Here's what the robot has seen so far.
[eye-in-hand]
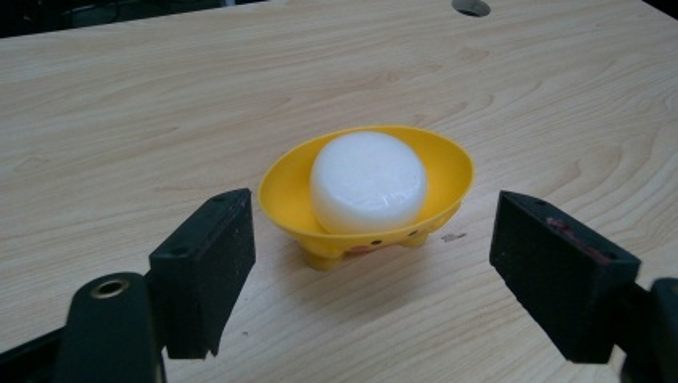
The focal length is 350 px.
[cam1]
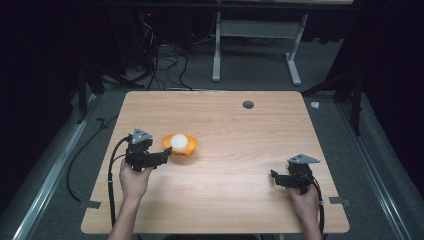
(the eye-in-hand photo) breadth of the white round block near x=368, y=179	63 mm.
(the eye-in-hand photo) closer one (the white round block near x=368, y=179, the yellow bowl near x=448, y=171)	The white round block.
